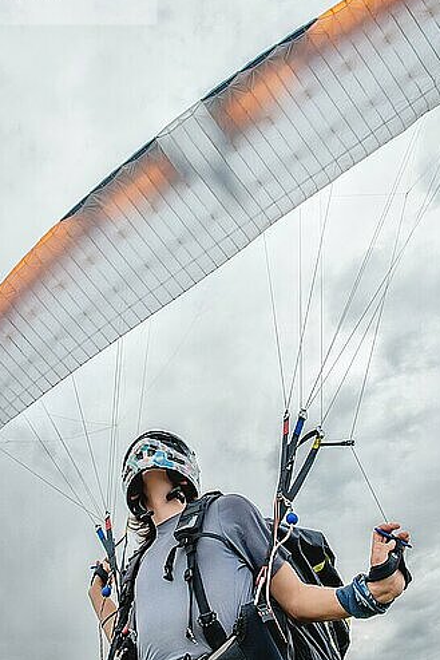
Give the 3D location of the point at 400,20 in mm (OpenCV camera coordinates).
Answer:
(1113, -1904, 6200)

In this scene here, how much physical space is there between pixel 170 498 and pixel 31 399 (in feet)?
12.5

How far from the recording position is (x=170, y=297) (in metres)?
6.72

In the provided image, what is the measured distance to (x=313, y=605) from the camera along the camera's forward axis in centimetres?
320

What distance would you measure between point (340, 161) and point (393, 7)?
989 millimetres

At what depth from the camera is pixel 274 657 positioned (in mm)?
3060

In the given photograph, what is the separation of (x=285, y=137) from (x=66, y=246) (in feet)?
5.24

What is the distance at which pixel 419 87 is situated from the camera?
642 cm

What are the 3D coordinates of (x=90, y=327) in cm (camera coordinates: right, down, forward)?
(-88, -2, 680)

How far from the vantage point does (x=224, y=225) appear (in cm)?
650

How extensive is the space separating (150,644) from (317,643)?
23.1 inches

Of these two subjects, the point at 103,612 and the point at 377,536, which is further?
the point at 103,612

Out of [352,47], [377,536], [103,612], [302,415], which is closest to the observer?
[377,536]

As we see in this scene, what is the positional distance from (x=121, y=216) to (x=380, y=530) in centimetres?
394

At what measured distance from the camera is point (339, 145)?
6401mm

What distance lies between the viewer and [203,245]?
6577 millimetres

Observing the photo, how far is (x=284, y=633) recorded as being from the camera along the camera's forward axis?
127 inches

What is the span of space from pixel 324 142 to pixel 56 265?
6.30 ft

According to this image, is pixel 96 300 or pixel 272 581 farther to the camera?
pixel 96 300

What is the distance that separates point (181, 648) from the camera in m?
3.22

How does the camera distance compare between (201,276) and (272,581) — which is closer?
(272,581)

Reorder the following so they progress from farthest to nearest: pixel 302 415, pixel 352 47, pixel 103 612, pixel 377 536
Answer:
pixel 352 47 > pixel 302 415 > pixel 103 612 > pixel 377 536

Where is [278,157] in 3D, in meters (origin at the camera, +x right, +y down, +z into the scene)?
(0.37, -1.09, 6.34)
